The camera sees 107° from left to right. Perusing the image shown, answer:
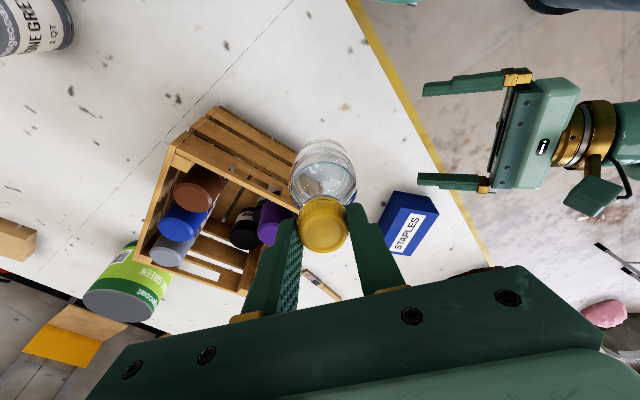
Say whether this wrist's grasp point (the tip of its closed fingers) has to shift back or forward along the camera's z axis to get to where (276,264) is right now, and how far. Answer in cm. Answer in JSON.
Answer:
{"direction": "back", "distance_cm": 4.4}

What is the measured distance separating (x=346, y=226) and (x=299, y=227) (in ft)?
0.09

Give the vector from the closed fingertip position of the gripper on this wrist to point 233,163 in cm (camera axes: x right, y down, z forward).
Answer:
(-14.1, -7.4, 23.0)

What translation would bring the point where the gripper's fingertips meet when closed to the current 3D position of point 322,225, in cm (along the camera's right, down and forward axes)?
(-0.1, -0.1, -1.3)

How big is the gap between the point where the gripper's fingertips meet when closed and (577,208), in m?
0.23

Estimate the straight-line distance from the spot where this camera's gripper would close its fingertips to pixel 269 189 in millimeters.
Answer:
347

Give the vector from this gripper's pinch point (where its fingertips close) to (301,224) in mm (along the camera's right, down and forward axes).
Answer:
(-13, -1, -13)

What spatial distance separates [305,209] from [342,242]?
30 mm

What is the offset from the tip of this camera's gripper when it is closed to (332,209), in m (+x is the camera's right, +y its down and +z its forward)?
(0.005, -0.010, -0.015)

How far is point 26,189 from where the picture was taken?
1.998ft

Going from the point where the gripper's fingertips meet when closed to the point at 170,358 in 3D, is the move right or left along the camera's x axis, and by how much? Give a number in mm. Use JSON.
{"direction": "left", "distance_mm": 40}

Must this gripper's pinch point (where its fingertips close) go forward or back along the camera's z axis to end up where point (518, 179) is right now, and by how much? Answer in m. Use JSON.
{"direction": "forward", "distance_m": 0.120}

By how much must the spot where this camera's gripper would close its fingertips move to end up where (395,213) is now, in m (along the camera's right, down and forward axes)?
(0.181, 0.017, 0.426)

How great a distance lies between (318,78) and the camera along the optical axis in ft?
1.48

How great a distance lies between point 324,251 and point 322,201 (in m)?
0.03

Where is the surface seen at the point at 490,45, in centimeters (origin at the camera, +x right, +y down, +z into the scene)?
(84.4, -76.5, 117.7)

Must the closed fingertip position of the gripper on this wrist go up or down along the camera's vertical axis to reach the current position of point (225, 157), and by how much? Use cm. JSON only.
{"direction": "up", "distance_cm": 8.2}

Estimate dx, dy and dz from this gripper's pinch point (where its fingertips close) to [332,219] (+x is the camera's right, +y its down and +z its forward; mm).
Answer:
(5, -4, -15)

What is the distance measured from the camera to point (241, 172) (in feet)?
1.85

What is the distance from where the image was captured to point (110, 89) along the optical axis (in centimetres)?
46.4
